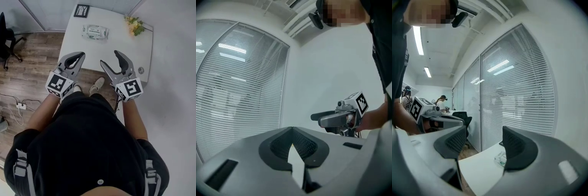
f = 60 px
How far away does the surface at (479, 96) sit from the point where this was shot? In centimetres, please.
120 centimetres.
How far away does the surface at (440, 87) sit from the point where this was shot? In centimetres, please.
362 centimetres.
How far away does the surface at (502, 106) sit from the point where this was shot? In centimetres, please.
82 centimetres.
